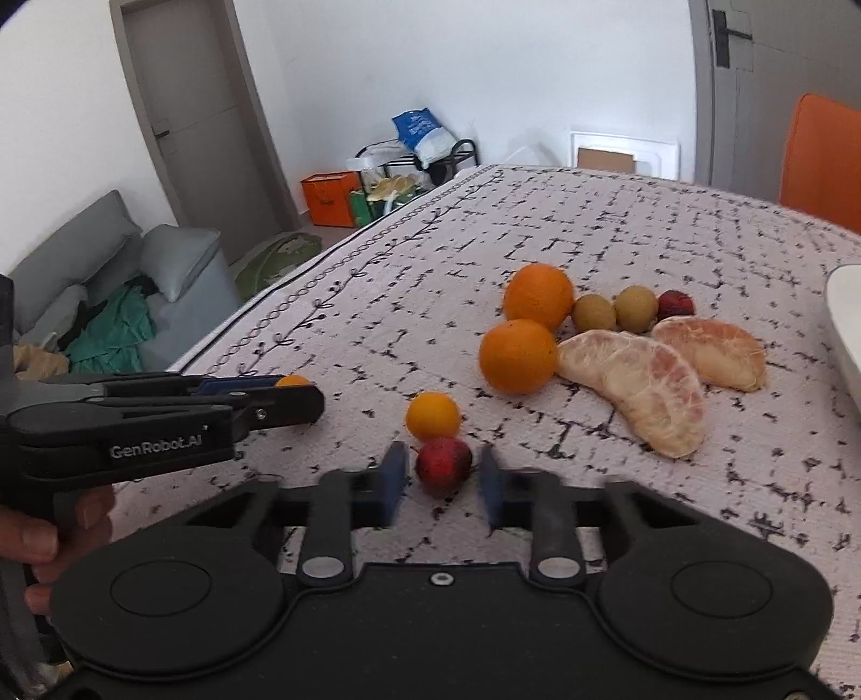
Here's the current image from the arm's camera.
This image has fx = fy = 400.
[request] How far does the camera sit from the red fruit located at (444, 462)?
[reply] ~15.3 centimeters.
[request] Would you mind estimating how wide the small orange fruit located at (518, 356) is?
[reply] ~3.7 centimeters.
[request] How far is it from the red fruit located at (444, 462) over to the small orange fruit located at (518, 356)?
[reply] ~6.1 centimeters.
